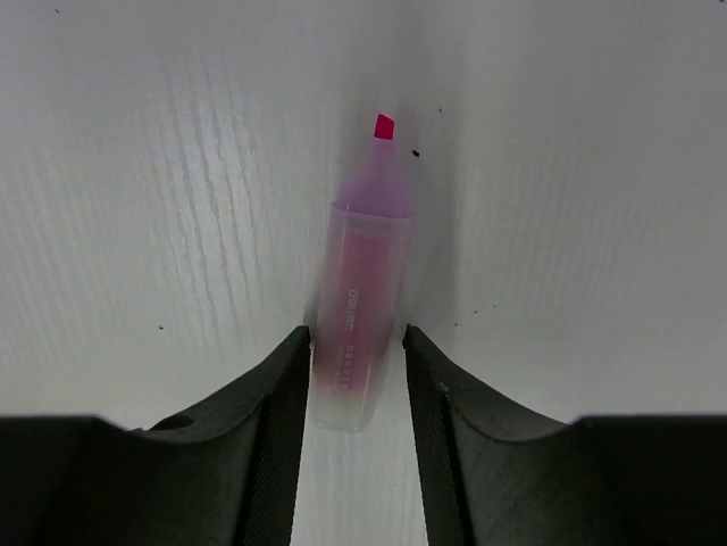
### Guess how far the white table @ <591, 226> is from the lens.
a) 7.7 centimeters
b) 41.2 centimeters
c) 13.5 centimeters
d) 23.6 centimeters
c

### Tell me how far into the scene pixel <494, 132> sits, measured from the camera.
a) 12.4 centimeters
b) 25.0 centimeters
a

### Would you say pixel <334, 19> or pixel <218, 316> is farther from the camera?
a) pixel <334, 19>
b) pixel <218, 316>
b

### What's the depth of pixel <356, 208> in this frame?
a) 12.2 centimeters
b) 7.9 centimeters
a

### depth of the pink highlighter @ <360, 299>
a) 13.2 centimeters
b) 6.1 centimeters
a

